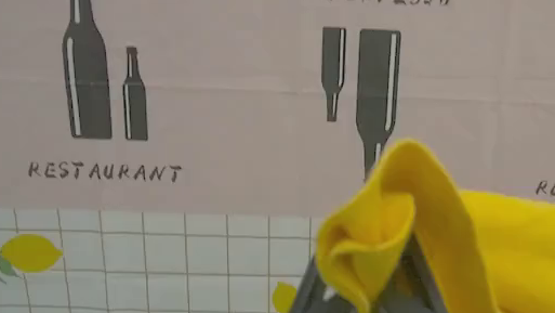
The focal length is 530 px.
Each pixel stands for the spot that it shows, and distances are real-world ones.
**Question:** Measure the point at (345, 167) to the point at (36, 49), straight line.
**Answer:** Around 36.3cm.

**Question:** Tell me the distance between the camera and the point at (511, 102).
**Answer:** Estimated at 59.1cm.

**Question:** Is the separation between the point at (385, 120) and the camera under 92cm?
**Answer:** Yes

**Question:** Give me the depth of the point at (36, 49).
**Answer:** That's 61.5cm.

**Question:** I'm wondering how far the point at (385, 120) is from the point at (475, 56).
**Answer:** My estimate is 12.4cm.

**Question:** For this image, determine the depth of the point at (345, 167).
**Answer:** Depth: 61.7cm.

**Question:** How far does the camera sit from the point at (130, 125)?
**Answer:** The camera is 62.5cm from the point at (130, 125).

